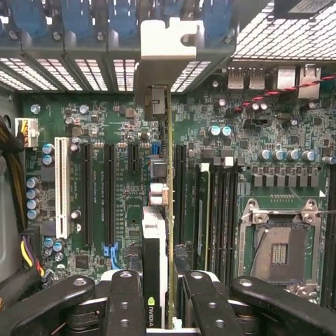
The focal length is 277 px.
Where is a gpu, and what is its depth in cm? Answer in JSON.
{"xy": [155, 239], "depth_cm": 12.7}
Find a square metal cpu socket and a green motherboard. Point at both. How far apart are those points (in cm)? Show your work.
Square metal cpu socket: at (278, 252), depth ≈ 25.4 cm
Green motherboard: at (106, 126), depth ≈ 24.1 cm
Offset across the image ≈ 19.6 cm
Depth offset = 25.4 - 24.1 = 1.3 cm
Straight-line distance = sqrt(offset across the image^2 + depth offset^2) = sqrt(19.6^2 + 1.3^2) = 19.6 cm
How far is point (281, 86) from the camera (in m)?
0.215
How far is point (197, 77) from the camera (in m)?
0.183
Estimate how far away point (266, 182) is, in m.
0.242
